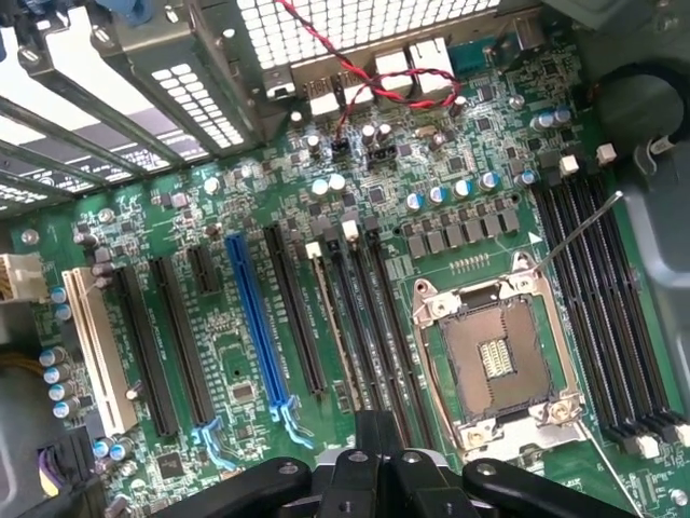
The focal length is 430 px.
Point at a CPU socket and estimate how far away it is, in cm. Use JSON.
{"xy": [498, 357], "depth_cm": 22.8}
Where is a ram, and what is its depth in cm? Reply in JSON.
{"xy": [336, 335], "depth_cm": 22.4}
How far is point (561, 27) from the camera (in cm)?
22.9
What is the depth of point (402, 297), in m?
0.228
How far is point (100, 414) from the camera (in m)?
0.222
